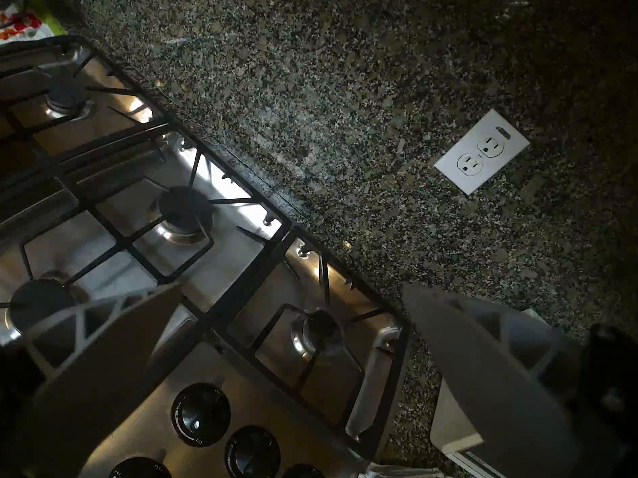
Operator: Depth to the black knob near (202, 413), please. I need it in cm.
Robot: Around 34.2cm.
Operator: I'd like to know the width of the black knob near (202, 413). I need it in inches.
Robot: Something like 2.6in.
